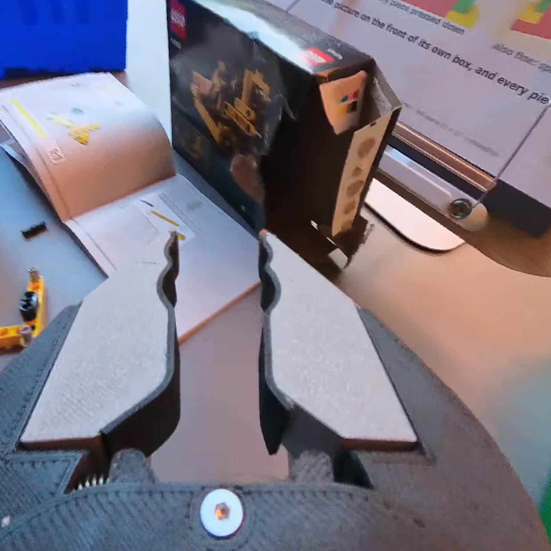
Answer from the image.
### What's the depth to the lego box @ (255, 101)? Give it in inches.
approx. 8.2 inches

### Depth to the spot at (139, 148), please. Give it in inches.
approx. 9.9 inches

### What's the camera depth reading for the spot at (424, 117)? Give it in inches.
approx. 9.4 inches

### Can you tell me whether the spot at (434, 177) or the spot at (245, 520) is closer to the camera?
the spot at (245, 520)

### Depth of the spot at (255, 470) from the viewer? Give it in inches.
approx. 6.8 inches

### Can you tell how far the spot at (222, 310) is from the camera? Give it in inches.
approx. 8.7 inches

